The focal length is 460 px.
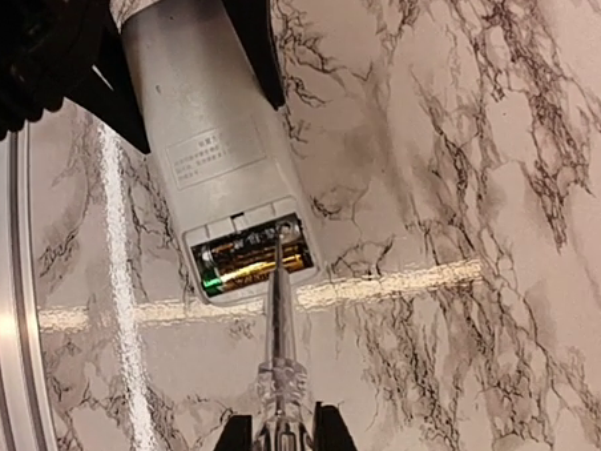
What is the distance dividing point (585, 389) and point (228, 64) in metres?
0.338

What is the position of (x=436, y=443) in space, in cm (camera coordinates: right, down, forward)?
(9.6, 15.2, 28.6)

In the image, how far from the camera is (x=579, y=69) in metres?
0.327

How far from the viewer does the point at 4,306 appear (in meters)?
0.283

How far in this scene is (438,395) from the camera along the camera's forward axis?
11.44 inches

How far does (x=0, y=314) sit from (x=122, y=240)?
0.115m

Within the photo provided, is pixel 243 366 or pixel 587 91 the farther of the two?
pixel 587 91

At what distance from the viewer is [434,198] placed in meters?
0.307

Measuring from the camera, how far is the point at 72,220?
29.4cm

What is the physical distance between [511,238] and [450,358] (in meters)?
0.094

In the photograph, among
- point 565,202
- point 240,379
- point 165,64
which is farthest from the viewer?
point 565,202

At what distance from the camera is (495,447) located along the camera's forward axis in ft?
0.943

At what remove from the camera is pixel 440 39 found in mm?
323

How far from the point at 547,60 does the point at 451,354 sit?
24.5 centimetres

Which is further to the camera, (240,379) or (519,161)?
(519,161)

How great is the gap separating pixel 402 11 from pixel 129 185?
24.3 centimetres

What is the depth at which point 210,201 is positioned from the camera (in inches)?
6.86

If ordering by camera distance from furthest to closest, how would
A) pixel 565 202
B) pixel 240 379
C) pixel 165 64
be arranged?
pixel 565 202, pixel 240 379, pixel 165 64

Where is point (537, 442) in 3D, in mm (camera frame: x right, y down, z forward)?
(180, 164, 289)

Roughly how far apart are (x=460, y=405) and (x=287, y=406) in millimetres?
239

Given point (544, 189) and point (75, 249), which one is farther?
point (544, 189)

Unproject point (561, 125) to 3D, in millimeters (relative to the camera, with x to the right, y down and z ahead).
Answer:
(209, -76, 319)

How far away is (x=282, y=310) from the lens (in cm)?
13.2
